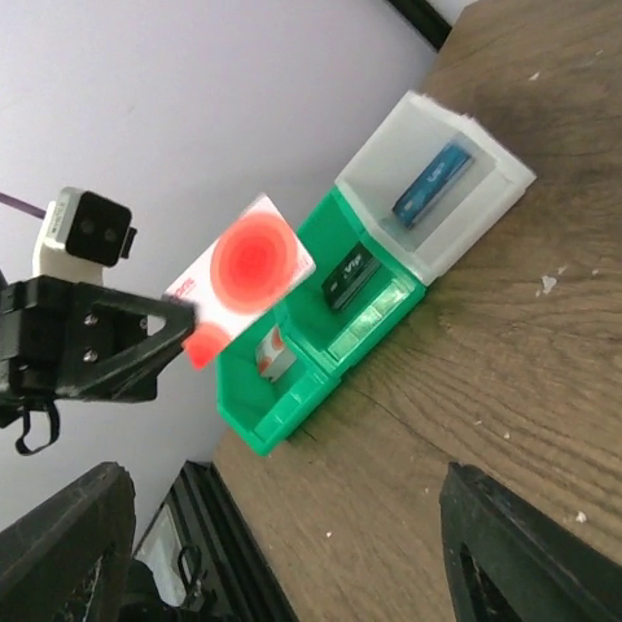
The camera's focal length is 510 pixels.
The true width of the white bin at (416, 130) is 11.9cm.
